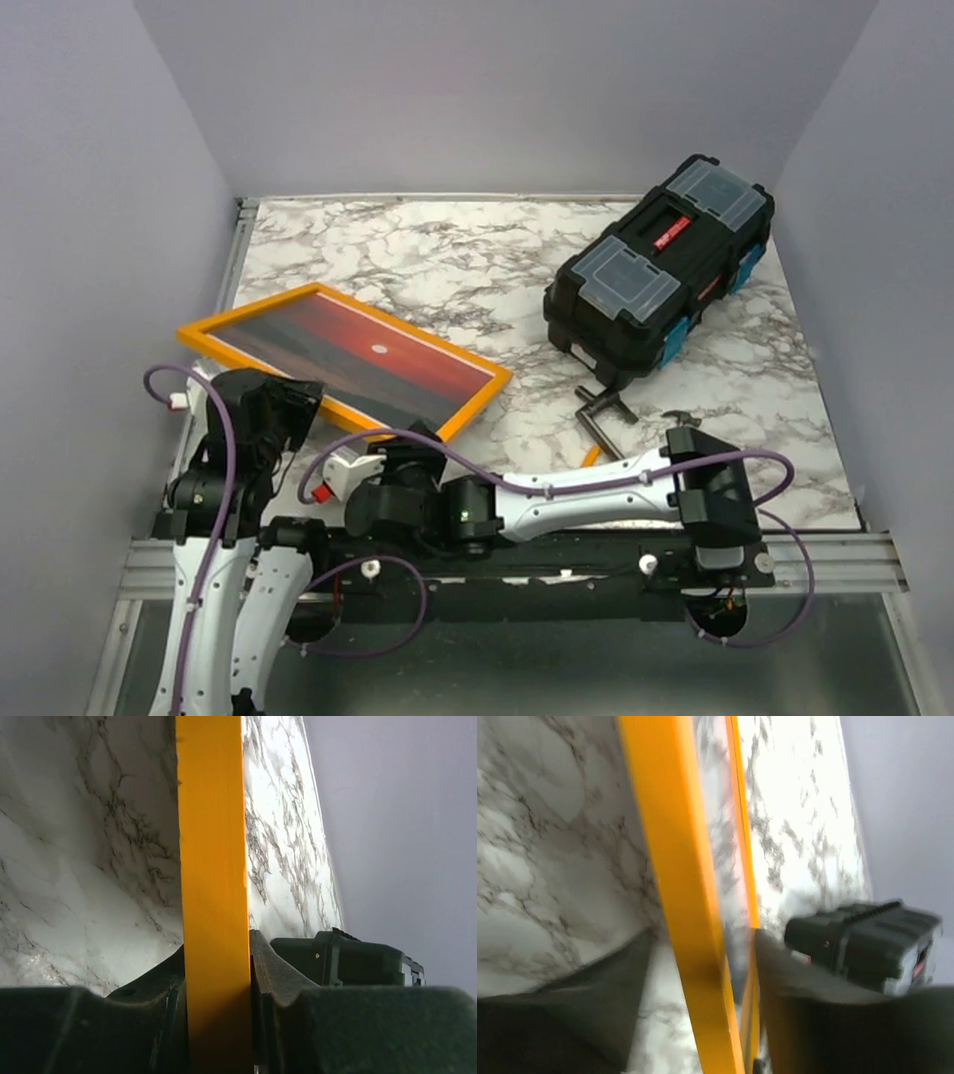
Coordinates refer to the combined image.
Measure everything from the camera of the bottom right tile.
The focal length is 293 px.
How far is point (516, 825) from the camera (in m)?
0.244
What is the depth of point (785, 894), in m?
0.564
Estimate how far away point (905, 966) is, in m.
0.470
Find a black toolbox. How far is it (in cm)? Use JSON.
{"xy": [865, 940], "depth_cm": 48.0}
